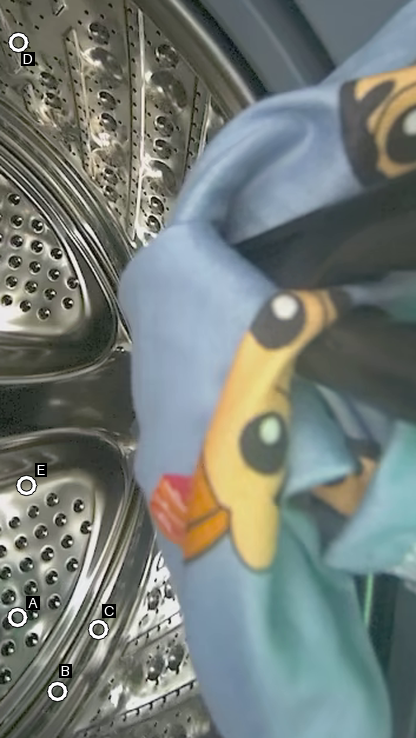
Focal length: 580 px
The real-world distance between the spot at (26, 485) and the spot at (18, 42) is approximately 0.30 m.
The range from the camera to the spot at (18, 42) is 0.32 m.
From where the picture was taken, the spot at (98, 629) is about 0.43 m away.
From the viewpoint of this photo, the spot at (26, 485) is 0.42 m away.
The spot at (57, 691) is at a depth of 0.42 m.
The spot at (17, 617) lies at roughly 0.41 m from the camera.
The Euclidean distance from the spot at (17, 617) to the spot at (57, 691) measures 0.06 m.
